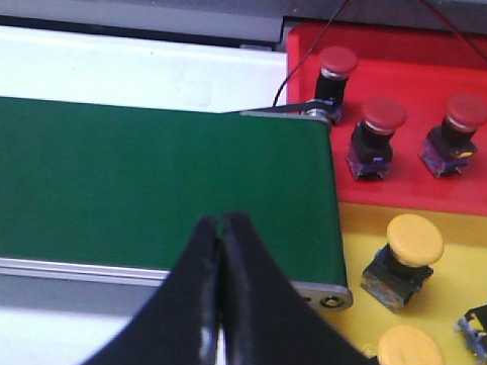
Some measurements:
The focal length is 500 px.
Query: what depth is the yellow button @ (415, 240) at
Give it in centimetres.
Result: 34.1 cm
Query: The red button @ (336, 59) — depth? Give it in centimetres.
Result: 47.7 cm
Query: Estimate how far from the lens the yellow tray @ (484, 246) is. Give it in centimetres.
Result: 42.5 cm
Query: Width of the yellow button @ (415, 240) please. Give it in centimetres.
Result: 3.7 cm
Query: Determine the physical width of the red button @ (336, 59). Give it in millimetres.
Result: 36 mm
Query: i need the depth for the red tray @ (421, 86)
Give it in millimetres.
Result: 569 mm
